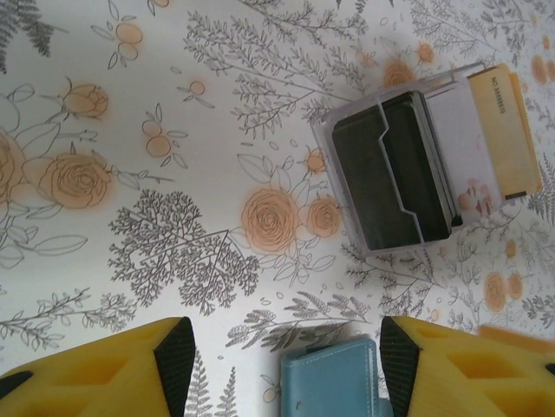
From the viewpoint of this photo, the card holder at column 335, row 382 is 0.204 metres away.
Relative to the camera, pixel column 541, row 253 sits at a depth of 0.389 metres.
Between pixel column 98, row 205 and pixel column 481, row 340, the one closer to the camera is pixel column 481, row 340.
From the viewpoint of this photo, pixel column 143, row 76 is 0.180 metres away.
